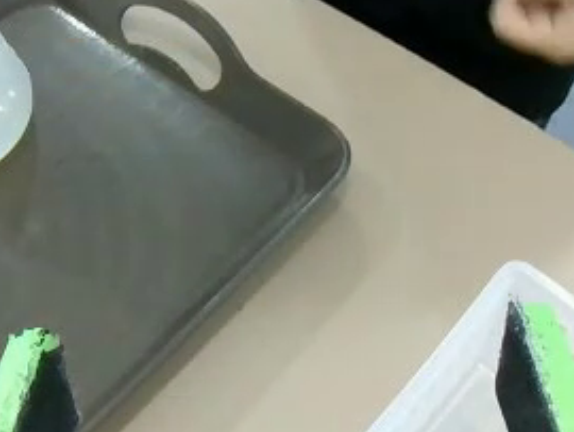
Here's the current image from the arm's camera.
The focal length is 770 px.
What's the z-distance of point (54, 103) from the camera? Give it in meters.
0.444 m
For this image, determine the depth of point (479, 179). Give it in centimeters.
42.8 cm
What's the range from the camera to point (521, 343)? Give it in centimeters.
12.4 cm
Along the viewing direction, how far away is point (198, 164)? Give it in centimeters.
42.3 cm
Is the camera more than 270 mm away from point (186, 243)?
yes
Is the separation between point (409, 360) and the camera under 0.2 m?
no
